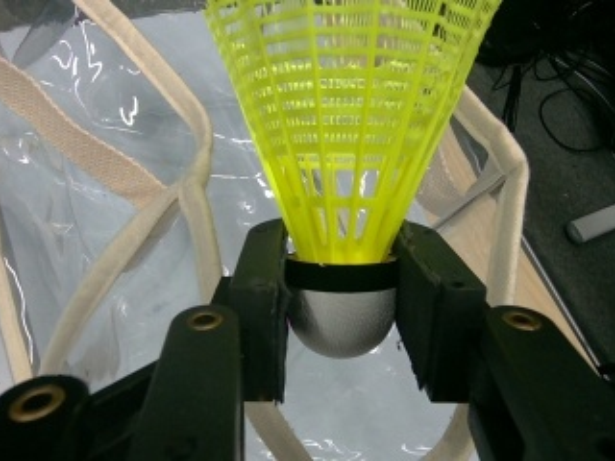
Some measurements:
Prompt: What distance is pixel (381, 358) from the camera at? Tell me briefly.
Response: Roughly 31.2 cm from the viewpoint.

Prompt: Between pixel (47, 198) and pixel (594, 133), which is at greater depth? Tell me briefly.
Response: Pixel (594, 133) is further.

Prompt: Find the depth of pixel (93, 212). Tell me briefly.
Response: 30.1 cm, roughly.

Prompt: What's the distance to pixel (22, 158) from the camera position? Tell me briefly.
Response: Roughly 30.1 cm.

Prompt: What distance separates pixel (589, 73) from the camera? Tell me briefly.
Response: About 152.1 cm from the camera.

